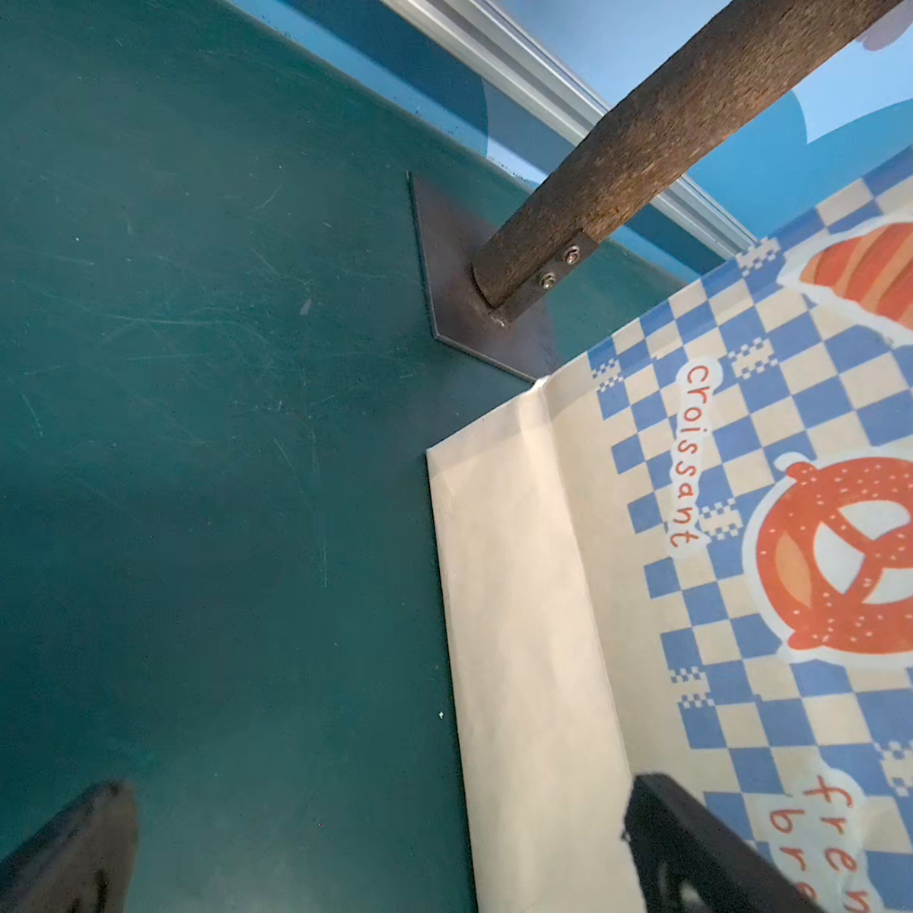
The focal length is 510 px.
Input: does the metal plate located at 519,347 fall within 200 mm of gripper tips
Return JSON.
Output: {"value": false}
